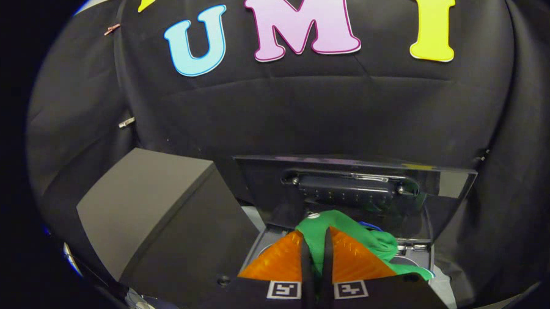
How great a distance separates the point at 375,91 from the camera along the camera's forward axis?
572mm

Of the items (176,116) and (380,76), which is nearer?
(380,76)

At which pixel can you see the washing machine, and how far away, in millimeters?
[351,195], 248 millimeters

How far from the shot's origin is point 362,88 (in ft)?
1.911

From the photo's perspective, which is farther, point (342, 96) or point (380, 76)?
point (342, 96)

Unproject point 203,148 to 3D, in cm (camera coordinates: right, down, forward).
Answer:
(-40.5, -3.6, 104.7)

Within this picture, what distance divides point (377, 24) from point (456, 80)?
0.364m

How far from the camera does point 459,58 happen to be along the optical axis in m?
0.354

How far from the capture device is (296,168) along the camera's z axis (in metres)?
0.286

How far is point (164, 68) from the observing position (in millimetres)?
775

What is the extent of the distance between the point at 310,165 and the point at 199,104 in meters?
0.765

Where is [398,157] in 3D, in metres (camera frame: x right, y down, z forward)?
(0.504, 0.019, 0.701)

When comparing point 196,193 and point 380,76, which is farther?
point 380,76

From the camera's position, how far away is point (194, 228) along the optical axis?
0.920ft

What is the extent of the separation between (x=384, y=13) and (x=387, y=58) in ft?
0.606

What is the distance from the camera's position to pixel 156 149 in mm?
1131

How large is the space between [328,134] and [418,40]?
0.532 metres

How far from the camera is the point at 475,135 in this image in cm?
48.6
